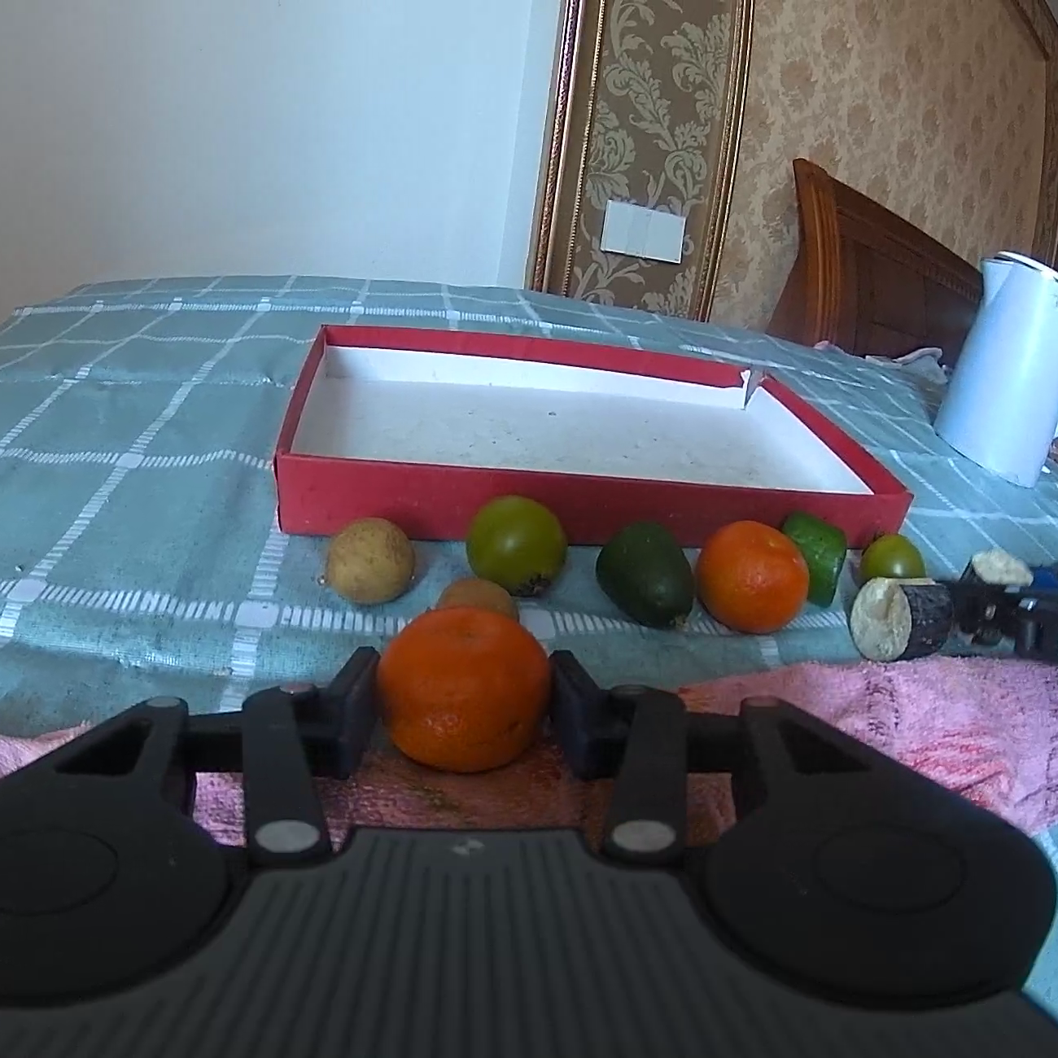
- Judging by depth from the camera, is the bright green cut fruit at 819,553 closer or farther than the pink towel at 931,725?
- farther
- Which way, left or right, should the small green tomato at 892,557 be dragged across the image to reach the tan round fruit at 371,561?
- left
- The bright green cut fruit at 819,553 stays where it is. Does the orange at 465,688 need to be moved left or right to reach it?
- right
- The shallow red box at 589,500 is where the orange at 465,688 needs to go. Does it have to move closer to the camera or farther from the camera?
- farther
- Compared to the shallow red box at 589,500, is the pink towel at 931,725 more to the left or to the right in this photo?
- right
